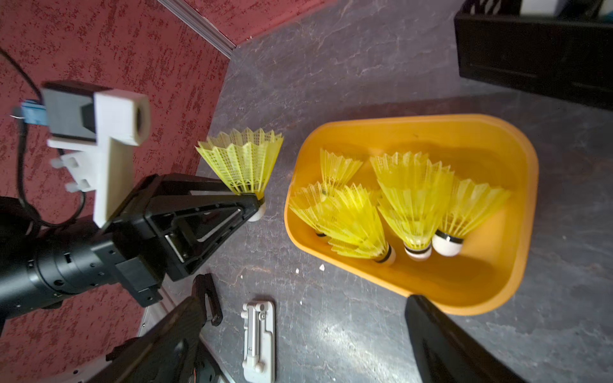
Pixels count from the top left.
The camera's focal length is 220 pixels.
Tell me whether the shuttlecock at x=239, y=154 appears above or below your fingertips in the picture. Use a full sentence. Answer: In the picture, the shuttlecock at x=239, y=154 is above the fingertips.
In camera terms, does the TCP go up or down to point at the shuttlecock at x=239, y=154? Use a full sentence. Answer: The gripper, to aim squarely at the shuttlecock at x=239, y=154, must move in the image up.
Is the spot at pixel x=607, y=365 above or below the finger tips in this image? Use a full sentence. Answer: In the image, the spot at pixel x=607, y=365 is below the finger tips.
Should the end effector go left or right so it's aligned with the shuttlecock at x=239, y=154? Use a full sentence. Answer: With the gripper as reference, the shuttlecock at x=239, y=154 sits to the left.
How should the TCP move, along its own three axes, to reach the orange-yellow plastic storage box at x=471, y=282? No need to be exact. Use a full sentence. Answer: Measured from the fingertips in the end effector's frame, the orange-yellow plastic storage box at x=471, y=282 lies 7 in right, 3 in down and 4 in forward.
